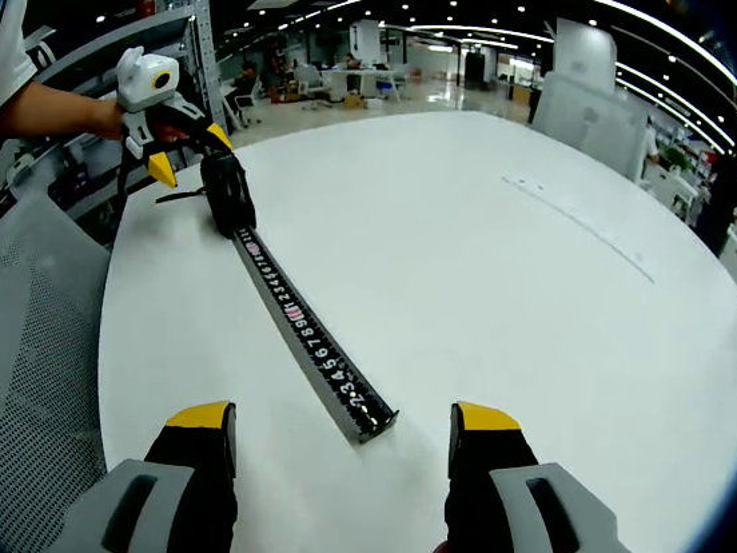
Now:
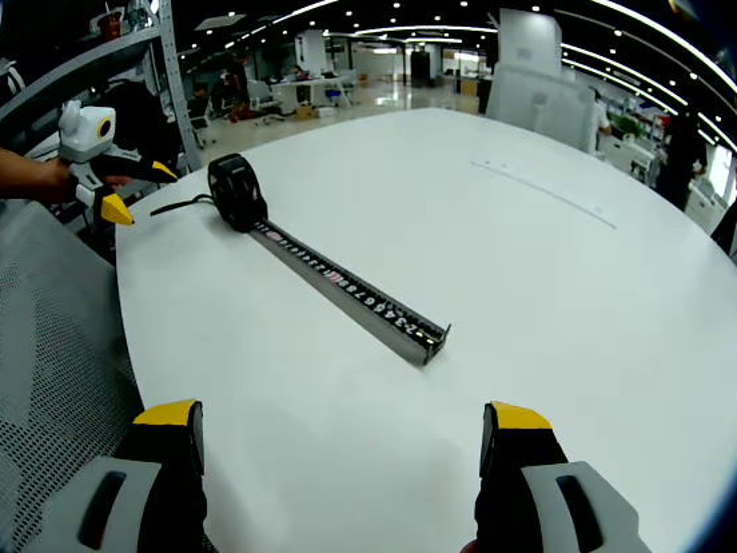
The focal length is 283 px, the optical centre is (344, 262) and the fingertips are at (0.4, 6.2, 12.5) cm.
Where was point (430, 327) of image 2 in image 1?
[378, 404]
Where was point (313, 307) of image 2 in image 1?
[266, 341]
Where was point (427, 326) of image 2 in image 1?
[375, 402]
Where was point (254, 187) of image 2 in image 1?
[241, 191]
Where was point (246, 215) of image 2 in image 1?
[233, 220]
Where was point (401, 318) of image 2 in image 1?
[349, 383]
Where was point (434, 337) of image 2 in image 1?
[380, 416]
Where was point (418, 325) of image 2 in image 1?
[366, 397]
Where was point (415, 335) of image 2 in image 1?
[358, 410]
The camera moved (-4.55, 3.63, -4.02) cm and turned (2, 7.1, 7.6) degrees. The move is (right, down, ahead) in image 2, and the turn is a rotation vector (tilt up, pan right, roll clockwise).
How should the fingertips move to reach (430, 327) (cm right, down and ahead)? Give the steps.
In image 1: (378, 404)
Lens distortion: too large to triangulate
Estimated depth ≈ 17.9 cm
Right of the camera ≈ 5.7 cm
Down from the camera ≈ 4.3 cm
Offset = (right, down, depth) - fingertips = (5.7, 4.3, 17.9) - (0.4, 6.2, 12.5) = (5.3, -1.9, 5.4) cm
If I closed now, would that point be between the fingertips? no
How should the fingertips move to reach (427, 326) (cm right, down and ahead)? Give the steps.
In image 1: (375, 402)
Lens distortion: too large to triangulate
Estimated depth ≈ 18.0 cm
Right of the camera ≈ 5.6 cm
Down from the camera ≈ 4.3 cm
Offset = (right, down, depth) - fingertips = (5.6, 4.3, 18.0) - (0.4, 6.2, 12.5) = (5.2, -1.9, 5.5) cm
If I closed now, would that point be between the fingertips? no
